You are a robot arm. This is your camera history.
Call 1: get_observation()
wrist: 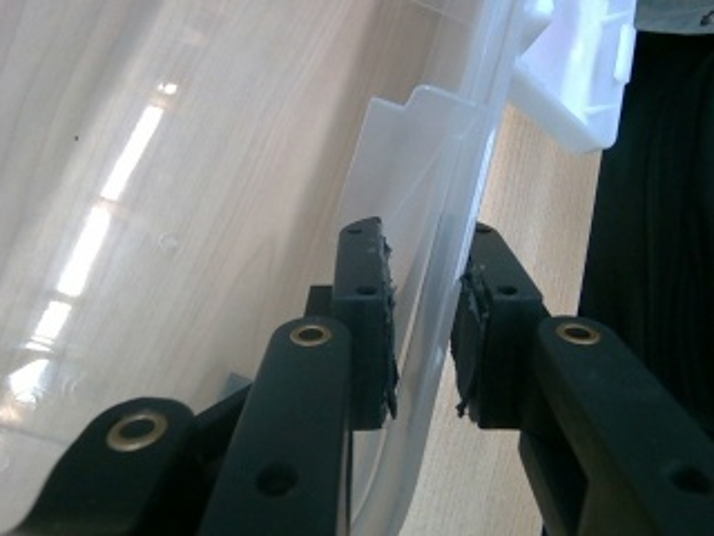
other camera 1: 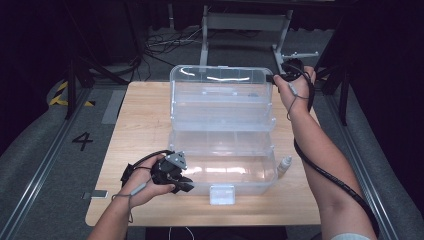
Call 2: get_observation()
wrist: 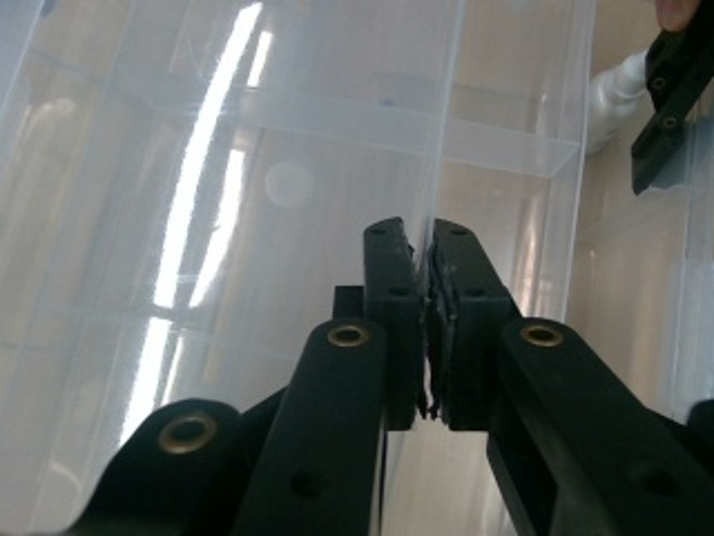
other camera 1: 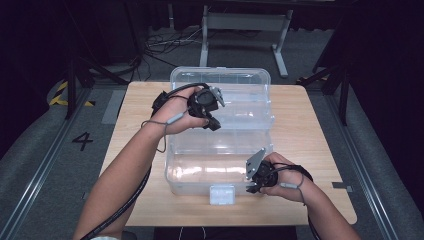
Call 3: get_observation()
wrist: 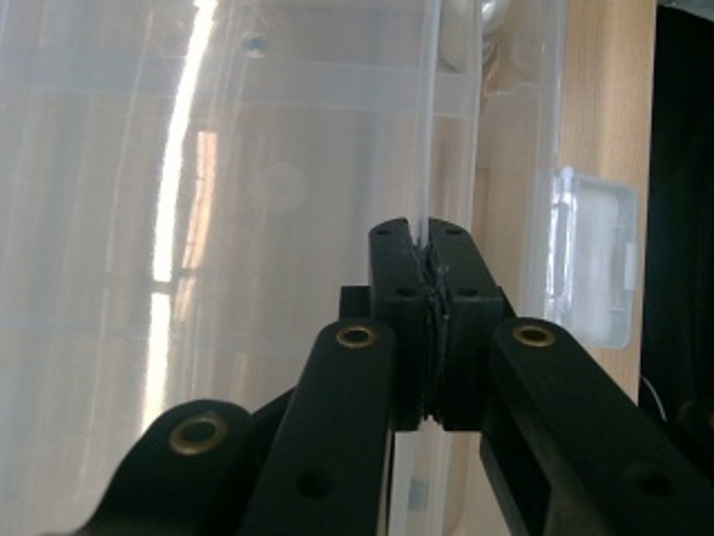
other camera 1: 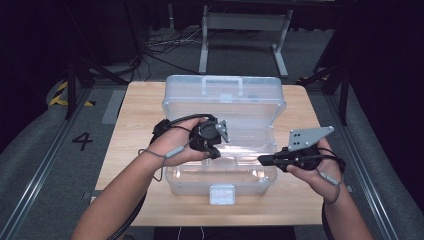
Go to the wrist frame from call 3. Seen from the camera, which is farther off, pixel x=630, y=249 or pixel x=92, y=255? pixel x=92, y=255
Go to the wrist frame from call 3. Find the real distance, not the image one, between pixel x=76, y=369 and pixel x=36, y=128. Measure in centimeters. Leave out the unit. 11.4
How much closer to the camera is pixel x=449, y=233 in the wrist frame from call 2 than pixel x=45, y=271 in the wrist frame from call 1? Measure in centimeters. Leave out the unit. 4.8
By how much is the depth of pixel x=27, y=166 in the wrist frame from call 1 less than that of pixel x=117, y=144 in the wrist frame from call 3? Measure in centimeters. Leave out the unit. 5.9
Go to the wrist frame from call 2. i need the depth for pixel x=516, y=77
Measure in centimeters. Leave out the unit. 31.9
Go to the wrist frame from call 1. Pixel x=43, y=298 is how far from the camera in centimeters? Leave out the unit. 16.4
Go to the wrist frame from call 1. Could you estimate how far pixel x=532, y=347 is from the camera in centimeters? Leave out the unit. 8.2
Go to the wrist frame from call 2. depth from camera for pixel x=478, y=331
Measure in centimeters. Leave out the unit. 8.5
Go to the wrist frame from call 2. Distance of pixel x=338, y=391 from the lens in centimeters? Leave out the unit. 6.6
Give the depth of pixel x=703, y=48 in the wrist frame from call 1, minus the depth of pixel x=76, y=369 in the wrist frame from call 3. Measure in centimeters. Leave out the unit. 4.0
